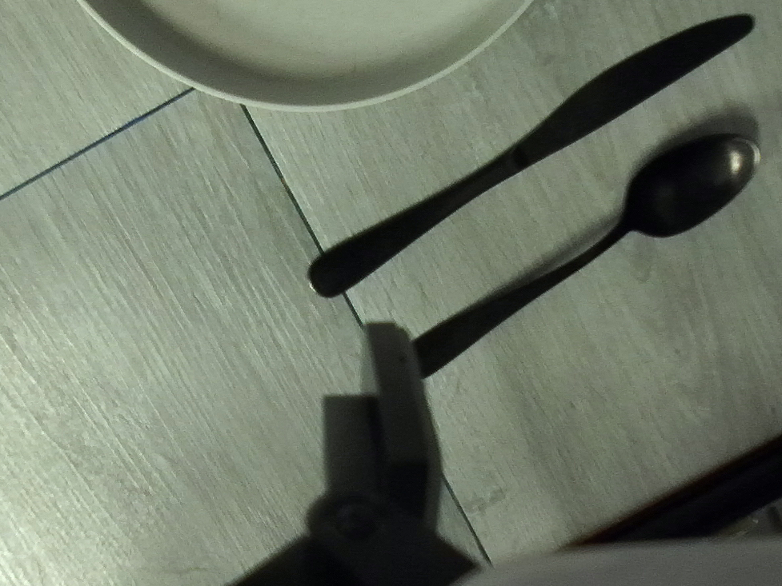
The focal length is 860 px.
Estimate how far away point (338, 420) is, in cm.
13.4
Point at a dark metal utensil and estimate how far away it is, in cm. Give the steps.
Location: (662, 63)
Edges: (311, 285), (736, 15)
Span in pixels = √((736 - 311)² + (285 - 15)²) = 504 px
Real span ≈ 23.6 cm
Depth = focal length × real span / span in pixels = 860 × 23.6 / 504 = 40.3 cm
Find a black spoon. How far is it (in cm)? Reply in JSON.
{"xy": [694, 177], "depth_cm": 40.2}
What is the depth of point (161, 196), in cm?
40.3
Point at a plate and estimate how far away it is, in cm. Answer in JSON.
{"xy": [305, 15], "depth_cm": 38.3}
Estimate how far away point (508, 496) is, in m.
0.465
